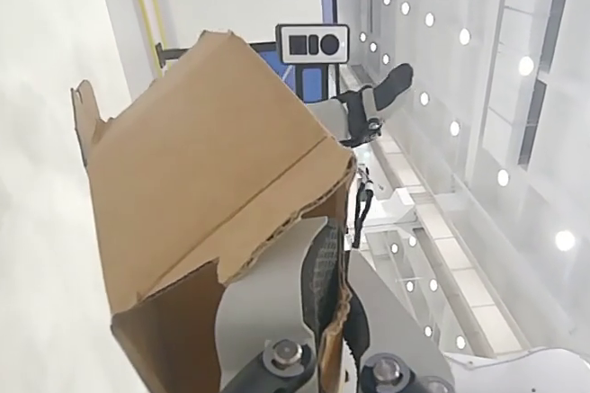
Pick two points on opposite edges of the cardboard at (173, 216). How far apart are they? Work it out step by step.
Physical size ≈ 7.5 cm
Endpoints: (105, 282), (297, 99)
Apparent size = √((297 - 105)² + (282 - 99)²) = 265 px
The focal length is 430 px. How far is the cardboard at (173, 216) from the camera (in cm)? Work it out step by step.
Depth = focal length × physical size / apparent size = 430 × 7.5 / 265 = 12.2 cm
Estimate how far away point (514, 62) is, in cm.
559.0
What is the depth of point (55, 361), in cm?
32.1
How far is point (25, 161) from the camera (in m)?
0.30
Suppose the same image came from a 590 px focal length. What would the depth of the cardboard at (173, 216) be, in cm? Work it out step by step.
Depth = focal length × physical size / apparent size = 590 × 7.5 / 265 = 16.7 cm
